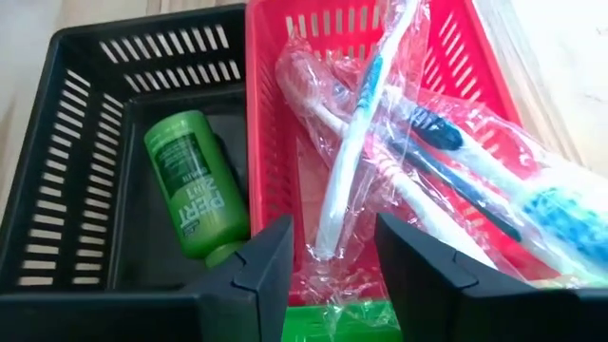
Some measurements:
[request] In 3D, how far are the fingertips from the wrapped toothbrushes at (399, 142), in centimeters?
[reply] 4.7 cm
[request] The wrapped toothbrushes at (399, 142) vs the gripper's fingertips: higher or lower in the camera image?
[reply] higher
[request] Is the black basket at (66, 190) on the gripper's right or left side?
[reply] left
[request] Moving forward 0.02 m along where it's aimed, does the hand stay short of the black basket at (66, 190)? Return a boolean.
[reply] true
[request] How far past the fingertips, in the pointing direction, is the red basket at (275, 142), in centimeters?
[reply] 5.8 cm
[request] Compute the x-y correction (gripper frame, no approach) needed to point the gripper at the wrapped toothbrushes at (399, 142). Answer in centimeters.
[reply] 2.7 cm to the right, 2.1 cm up
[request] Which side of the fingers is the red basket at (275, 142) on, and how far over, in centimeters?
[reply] 2.8 cm to the left
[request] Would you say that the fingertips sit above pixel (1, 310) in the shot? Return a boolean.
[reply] true
